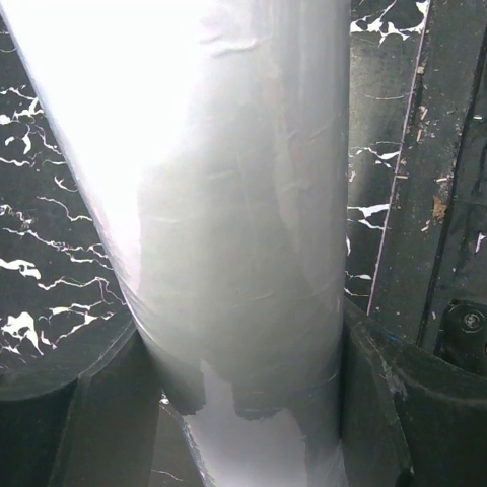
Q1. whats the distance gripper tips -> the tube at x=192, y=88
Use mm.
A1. 97

